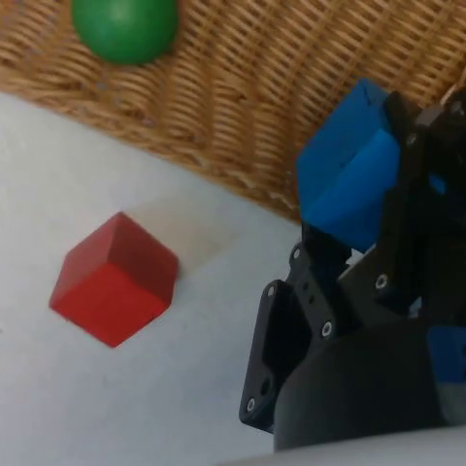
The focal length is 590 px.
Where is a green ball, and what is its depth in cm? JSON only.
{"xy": [123, 31], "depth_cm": 24.8}
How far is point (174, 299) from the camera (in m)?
0.404
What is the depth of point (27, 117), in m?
0.321
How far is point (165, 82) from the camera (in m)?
0.285
